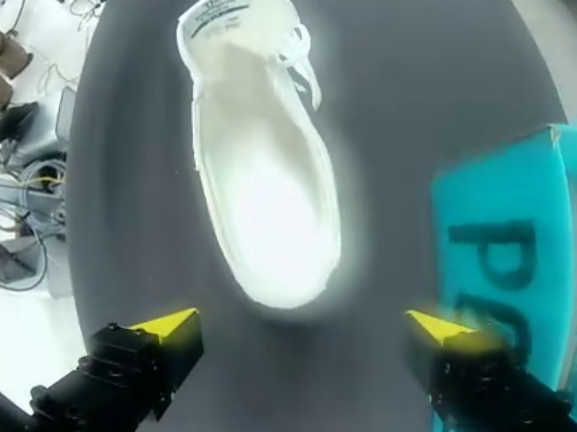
Prompt: Estimate how far from the lens the spot at (x=142, y=171) is.
A) 0.402 m
B) 0.103 m
C) 0.162 m
D) 0.255 m
Response: D

Prompt: Calculate the distance from the spot at (x=471, y=8) to the spot at (x=142, y=171).
A) 0.503 m
B) 0.716 m
C) 0.354 m
Response: A

Prompt: Report the depth value at the spot at (x=379, y=313).
A) 0.401 m
B) 0.244 m
C) 0.657 m
D) 0.149 m
Response: B

Prompt: Tell me the distance from the camera to the spot at (x=245, y=391).
A) 0.239 m
B) 1.071 m
C) 0.506 m
Response: A

Prompt: dist the spot at (x=378, y=38) to the spot at (x=245, y=391)?
A) 0.788 m
B) 0.406 m
Response: B

